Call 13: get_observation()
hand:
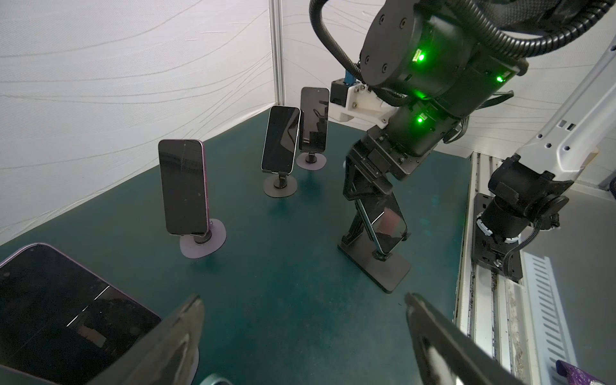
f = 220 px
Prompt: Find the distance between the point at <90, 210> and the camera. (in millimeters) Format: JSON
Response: {"estimate_mm": 456}

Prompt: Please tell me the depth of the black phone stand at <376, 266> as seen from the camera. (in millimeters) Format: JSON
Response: {"estimate_mm": 365}

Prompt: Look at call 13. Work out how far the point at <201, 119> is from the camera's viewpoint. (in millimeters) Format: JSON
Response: {"estimate_mm": 665}

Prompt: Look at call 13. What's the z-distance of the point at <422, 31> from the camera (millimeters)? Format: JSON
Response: {"estimate_mm": 148}

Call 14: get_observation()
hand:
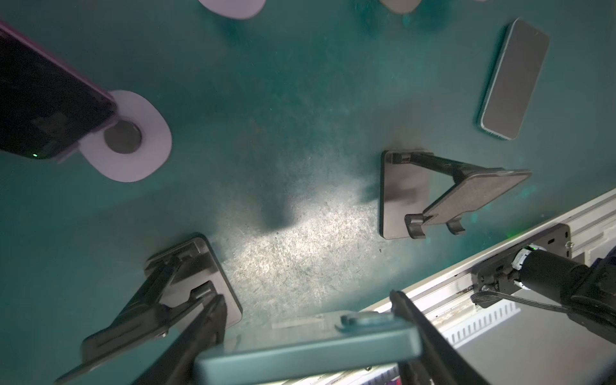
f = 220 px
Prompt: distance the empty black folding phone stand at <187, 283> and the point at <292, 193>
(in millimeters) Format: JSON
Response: {"estimate_mm": 155}

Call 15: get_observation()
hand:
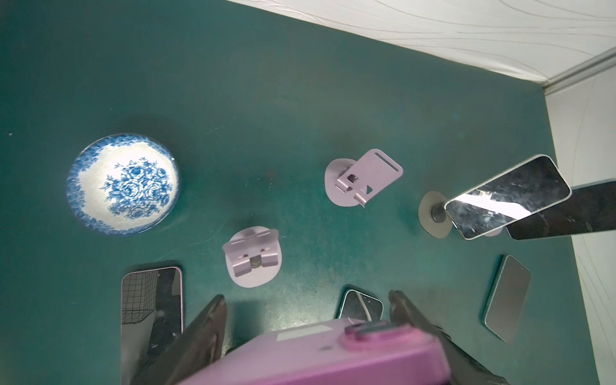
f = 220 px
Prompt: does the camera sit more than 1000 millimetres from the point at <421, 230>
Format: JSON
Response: {"estimate": false}

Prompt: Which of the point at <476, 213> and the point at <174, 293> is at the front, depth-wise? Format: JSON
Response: {"estimate": "point at <174, 293>"}

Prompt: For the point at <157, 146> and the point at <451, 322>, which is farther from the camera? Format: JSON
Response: {"estimate": "point at <451, 322>"}

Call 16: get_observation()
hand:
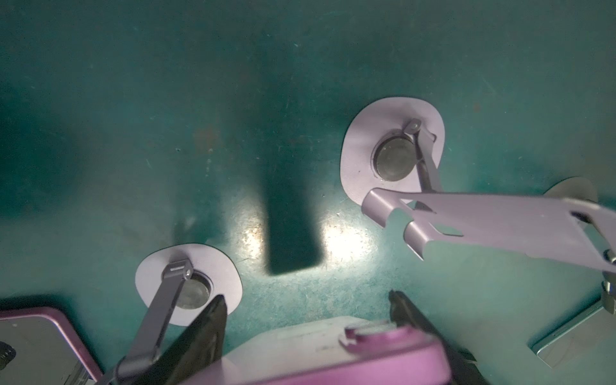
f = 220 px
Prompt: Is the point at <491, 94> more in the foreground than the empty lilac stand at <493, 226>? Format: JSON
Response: {"estimate": false}

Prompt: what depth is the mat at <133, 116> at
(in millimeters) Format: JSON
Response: {"estimate_mm": 134}

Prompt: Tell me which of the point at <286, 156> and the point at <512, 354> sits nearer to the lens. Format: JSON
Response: {"estimate": "point at <286, 156>"}

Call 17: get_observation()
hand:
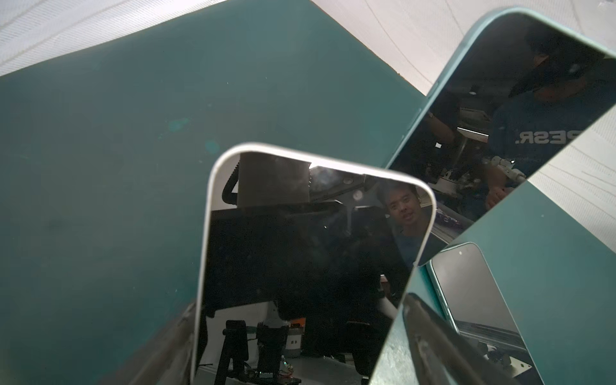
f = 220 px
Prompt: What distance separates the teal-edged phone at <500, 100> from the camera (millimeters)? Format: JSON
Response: {"estimate_mm": 91}

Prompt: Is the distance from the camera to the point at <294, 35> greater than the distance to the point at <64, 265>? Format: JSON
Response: {"estimate": true}

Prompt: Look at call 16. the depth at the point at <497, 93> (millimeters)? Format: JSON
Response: {"estimate_mm": 161}

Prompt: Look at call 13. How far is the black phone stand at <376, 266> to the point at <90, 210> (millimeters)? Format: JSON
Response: {"estimate_mm": 589}

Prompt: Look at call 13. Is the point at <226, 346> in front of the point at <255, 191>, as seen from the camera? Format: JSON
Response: {"estimate": true}

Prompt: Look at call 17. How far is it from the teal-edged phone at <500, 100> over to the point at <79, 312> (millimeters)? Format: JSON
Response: {"estimate_mm": 275}

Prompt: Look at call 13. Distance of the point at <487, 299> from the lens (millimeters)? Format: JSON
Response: {"estimate_mm": 334}

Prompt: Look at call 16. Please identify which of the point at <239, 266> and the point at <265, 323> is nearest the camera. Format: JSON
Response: {"estimate": "point at <239, 266>"}

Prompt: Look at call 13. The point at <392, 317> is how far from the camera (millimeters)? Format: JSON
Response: {"estimate_mm": 314}

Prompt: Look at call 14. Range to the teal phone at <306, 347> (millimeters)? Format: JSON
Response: {"estimate_mm": 64}

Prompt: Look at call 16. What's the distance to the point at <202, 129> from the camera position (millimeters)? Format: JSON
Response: {"estimate_mm": 143}

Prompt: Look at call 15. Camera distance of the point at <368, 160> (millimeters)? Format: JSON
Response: {"estimate_mm": 297}

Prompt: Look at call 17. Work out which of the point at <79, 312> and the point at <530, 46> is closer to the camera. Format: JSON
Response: {"estimate": "point at <530, 46>"}

